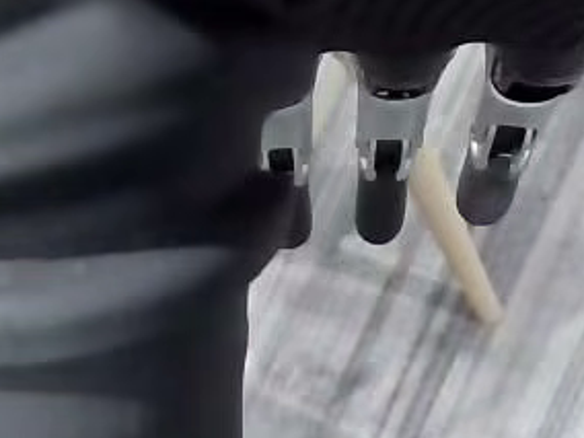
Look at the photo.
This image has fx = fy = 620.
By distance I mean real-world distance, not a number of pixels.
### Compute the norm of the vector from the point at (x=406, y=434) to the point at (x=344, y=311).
155mm

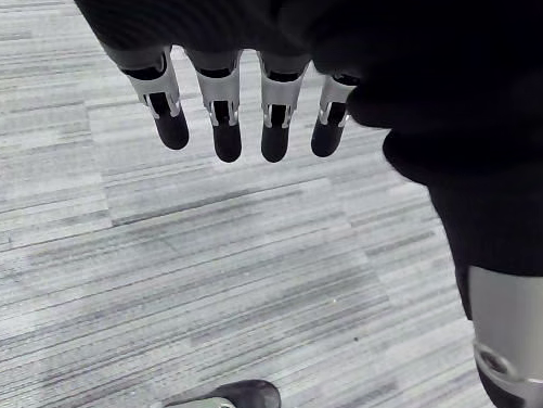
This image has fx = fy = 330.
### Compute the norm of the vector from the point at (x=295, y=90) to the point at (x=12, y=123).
735mm

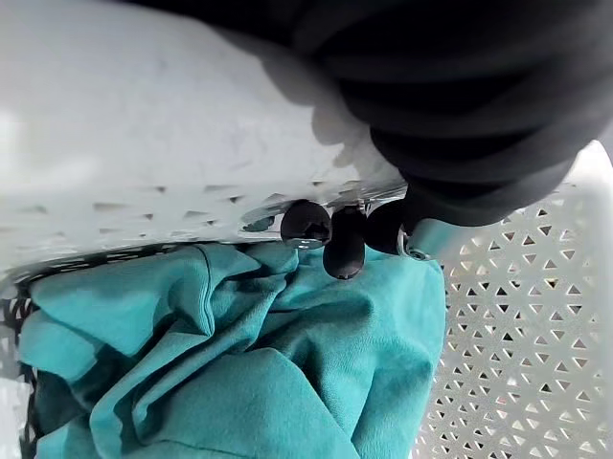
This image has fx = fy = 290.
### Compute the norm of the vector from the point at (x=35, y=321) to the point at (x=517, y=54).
146mm

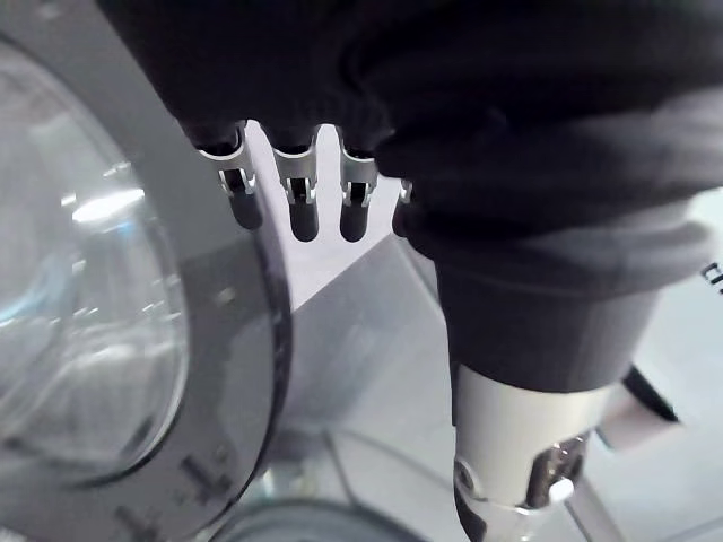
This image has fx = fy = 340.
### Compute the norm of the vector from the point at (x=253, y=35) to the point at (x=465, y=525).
98mm

